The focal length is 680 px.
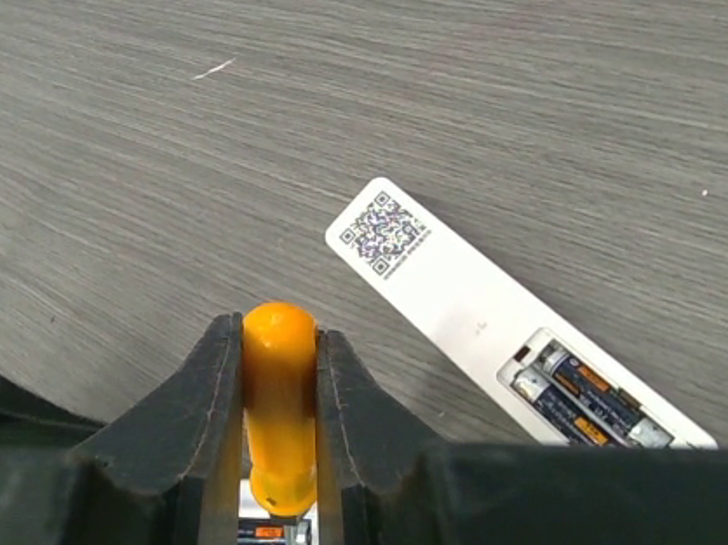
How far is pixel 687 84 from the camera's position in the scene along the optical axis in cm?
25.9

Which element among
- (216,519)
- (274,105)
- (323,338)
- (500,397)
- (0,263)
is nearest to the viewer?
(216,519)

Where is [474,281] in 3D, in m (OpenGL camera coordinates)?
(0.038, -0.003, -0.244)

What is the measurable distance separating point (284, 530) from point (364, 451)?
0.594 feet

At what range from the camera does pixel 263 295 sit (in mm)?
296

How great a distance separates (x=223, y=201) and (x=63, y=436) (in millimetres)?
128

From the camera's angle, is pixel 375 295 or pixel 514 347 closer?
pixel 514 347

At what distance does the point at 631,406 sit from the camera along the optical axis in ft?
0.71

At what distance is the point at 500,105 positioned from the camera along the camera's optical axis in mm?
284

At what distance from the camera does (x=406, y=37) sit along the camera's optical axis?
311 mm

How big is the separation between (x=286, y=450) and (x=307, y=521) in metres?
0.11

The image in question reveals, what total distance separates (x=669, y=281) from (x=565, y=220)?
0.135 feet

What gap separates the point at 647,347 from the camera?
0.779ft

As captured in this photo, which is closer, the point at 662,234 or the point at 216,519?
the point at 216,519

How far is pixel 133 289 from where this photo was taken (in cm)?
32.4

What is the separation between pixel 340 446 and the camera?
8.1cm

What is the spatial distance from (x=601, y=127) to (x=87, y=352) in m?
0.25

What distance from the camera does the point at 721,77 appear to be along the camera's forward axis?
0.26 m

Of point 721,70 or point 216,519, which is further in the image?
point 721,70

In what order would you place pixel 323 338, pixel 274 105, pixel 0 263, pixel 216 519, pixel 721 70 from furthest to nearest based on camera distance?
1. pixel 0 263
2. pixel 274 105
3. pixel 721 70
4. pixel 323 338
5. pixel 216 519

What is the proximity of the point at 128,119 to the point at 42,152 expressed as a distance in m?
0.06

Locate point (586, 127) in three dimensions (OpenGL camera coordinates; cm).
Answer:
(8.4, 5.5, -26.8)

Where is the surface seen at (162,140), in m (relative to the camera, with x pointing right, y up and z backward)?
(-0.105, 0.069, -0.347)
